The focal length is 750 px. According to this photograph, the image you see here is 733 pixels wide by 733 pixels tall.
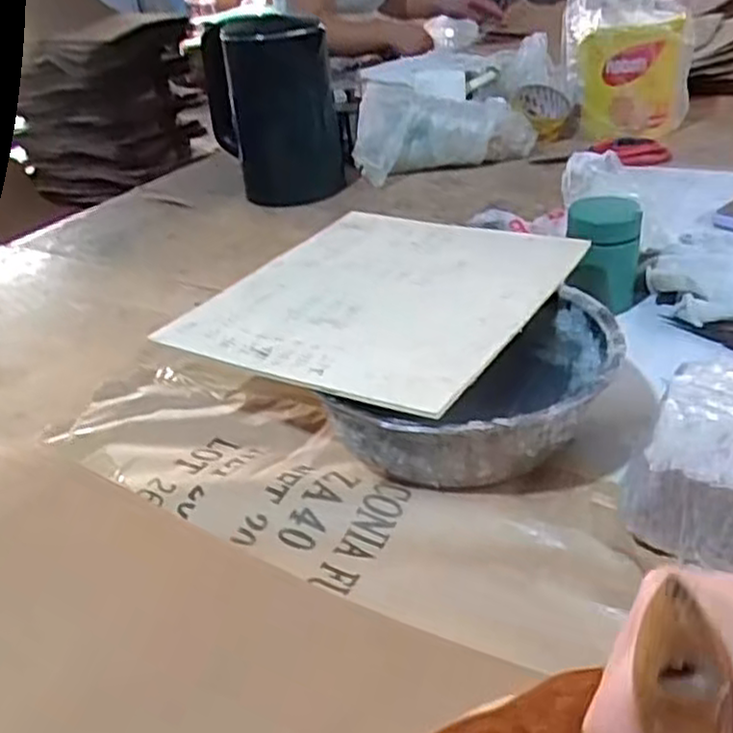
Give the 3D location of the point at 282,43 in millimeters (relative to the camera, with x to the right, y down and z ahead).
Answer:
(-110, -421, 984)

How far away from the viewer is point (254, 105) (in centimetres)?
103.1

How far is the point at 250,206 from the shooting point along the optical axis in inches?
42.25

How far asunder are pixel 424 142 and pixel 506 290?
1.993 feet

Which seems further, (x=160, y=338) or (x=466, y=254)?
(x=466, y=254)

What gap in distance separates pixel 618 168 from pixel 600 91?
1.379 feet

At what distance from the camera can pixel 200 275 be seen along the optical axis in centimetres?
87.6

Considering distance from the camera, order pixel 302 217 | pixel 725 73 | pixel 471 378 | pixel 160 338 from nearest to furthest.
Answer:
pixel 471 378, pixel 160 338, pixel 302 217, pixel 725 73

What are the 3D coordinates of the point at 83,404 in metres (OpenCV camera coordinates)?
(-0.242, 0.032, 0.644)

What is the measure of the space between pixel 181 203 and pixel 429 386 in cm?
76.8

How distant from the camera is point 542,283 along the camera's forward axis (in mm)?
568

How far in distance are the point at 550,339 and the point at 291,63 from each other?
2.025 ft

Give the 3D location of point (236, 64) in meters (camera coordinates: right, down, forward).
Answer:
(-0.174, -0.402, 1.006)

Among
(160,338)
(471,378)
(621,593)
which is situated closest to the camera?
(621,593)

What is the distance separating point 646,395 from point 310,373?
0.266m

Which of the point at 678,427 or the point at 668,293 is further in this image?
the point at 668,293

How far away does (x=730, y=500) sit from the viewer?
0.390 meters

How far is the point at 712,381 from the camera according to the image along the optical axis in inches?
19.16

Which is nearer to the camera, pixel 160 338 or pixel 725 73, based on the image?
pixel 160 338

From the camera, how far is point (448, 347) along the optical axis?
1.635 ft

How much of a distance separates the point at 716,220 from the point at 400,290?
441 mm

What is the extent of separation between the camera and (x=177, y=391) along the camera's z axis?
2.101 ft

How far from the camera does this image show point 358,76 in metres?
1.336
